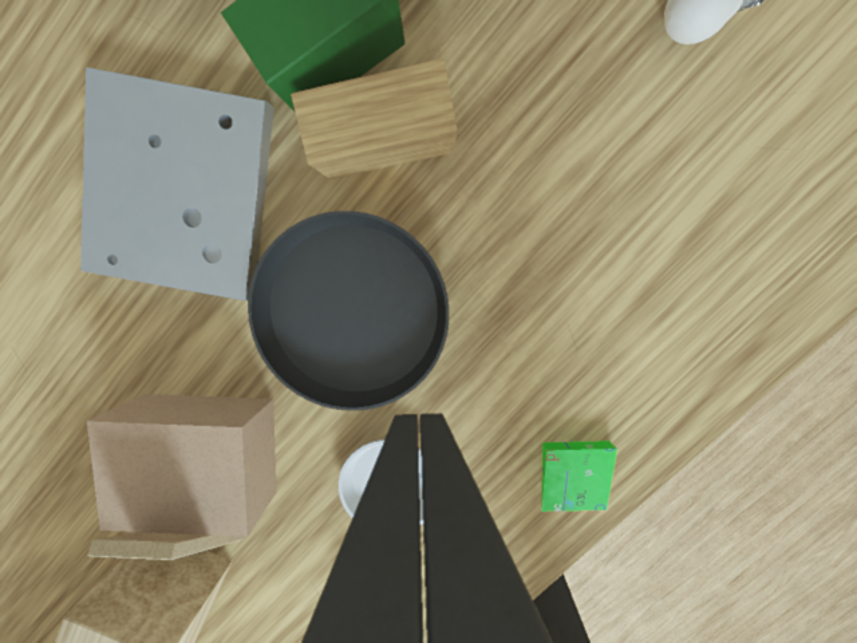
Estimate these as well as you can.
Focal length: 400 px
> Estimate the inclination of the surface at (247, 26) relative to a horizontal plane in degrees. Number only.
0
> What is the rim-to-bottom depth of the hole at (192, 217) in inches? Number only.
0.2
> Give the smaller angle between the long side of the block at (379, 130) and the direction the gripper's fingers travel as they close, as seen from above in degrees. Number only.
10
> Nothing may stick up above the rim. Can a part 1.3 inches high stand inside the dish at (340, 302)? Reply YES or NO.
NO.
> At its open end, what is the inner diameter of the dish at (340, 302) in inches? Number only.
4.6
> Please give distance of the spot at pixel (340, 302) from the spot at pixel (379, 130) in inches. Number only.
4.1
